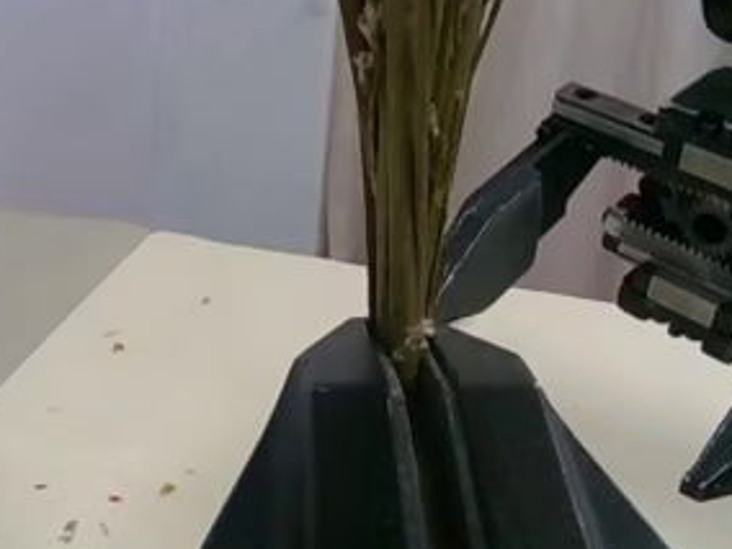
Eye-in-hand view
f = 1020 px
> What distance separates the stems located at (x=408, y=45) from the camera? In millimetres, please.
84 mm
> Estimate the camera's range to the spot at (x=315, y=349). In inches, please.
3.6 in
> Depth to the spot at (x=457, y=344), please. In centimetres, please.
9.0 cm
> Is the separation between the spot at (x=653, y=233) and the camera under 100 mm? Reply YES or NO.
NO
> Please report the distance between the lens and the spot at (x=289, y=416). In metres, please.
0.081 m
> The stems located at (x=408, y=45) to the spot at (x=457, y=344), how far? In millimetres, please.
26 mm
